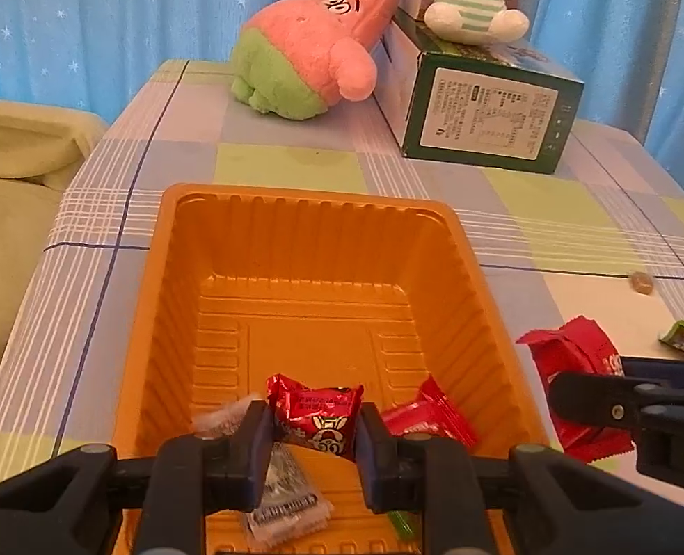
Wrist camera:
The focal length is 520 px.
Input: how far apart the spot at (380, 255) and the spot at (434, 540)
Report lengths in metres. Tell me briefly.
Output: Taking depth into account, the spot at (380, 255) and the spot at (434, 540) are 0.339 m apart.
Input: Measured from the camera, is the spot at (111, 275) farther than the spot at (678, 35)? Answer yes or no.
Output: No
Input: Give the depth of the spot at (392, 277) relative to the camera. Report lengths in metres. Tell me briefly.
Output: Looking through the camera, the spot at (392, 277) is about 0.409 m away.
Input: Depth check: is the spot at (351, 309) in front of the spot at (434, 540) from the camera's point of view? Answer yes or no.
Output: No
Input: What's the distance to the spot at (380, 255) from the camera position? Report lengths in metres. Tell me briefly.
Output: From where the picture was taken, the spot at (380, 255) is about 0.399 m away.
